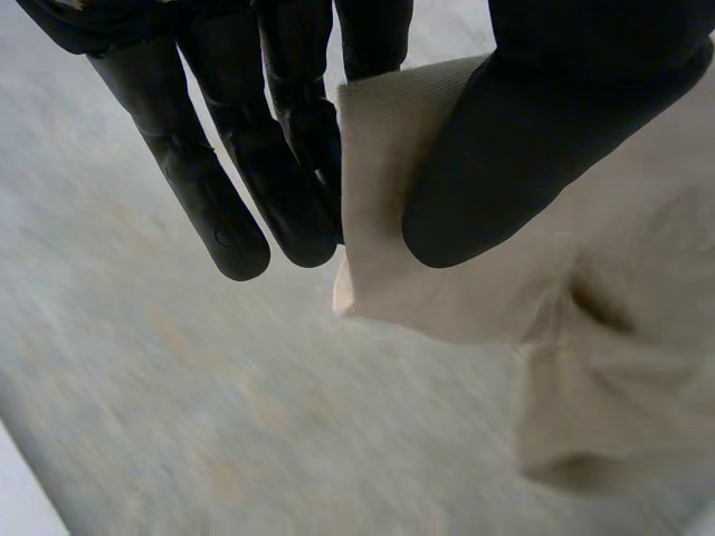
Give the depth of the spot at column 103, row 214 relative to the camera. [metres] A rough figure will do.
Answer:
0.61 m
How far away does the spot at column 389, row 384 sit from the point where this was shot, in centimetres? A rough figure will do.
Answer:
56 cm
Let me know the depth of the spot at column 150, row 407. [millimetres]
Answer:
552 mm
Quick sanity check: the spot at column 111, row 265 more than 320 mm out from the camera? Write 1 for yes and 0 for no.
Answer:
1
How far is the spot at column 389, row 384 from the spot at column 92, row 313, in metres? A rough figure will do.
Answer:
0.40 m
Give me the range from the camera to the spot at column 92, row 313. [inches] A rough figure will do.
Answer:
23 in
